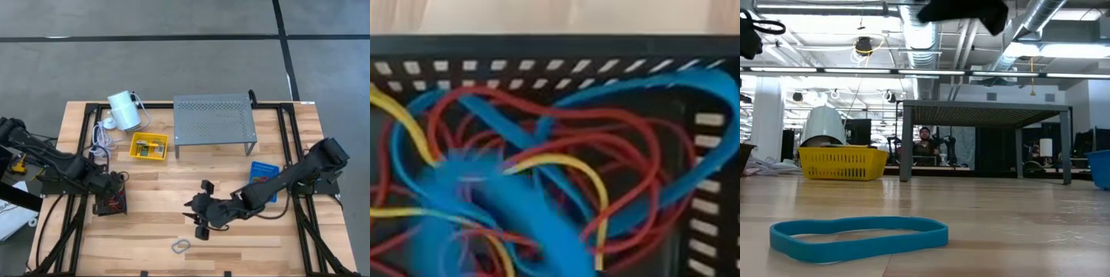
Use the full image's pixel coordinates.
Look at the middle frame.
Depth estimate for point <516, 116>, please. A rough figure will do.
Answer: The depth is 17 centimeters.
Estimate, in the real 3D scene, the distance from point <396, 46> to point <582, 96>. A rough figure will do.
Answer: 6 centimeters
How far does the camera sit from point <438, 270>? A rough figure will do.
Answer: Point <438, 270> sits about 18 centimeters away.
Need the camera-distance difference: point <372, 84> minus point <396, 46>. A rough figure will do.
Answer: 3 centimeters, approximately.
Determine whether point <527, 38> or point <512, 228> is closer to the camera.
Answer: Point <527, 38>, by the look of it.
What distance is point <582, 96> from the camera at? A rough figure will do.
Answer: It's roughly 16 centimeters from the lens.
